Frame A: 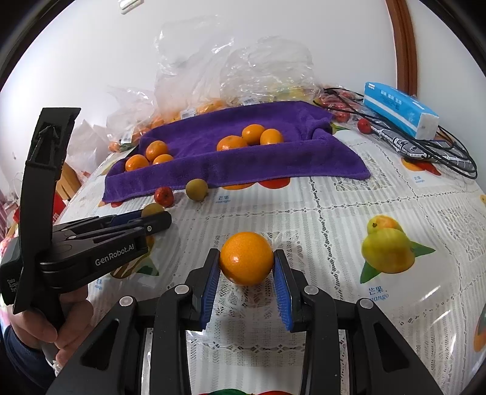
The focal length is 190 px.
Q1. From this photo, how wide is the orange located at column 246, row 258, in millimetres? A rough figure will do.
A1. 32 millimeters

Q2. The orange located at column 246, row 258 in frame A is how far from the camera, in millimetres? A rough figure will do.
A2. 102 millimeters

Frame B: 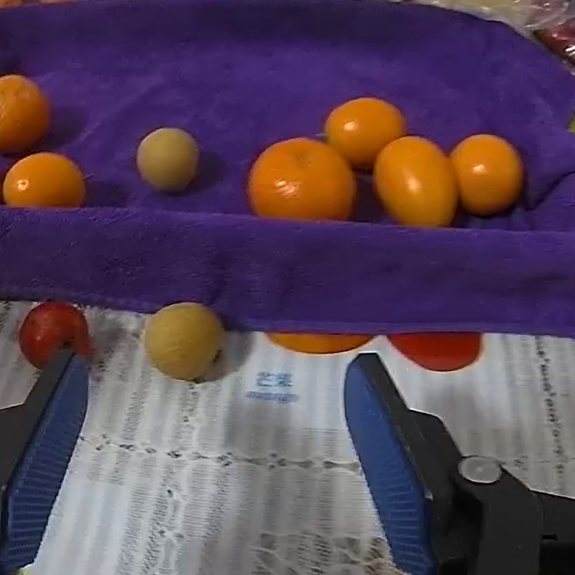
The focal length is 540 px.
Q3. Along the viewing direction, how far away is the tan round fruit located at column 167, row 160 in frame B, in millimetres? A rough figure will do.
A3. 223 millimeters

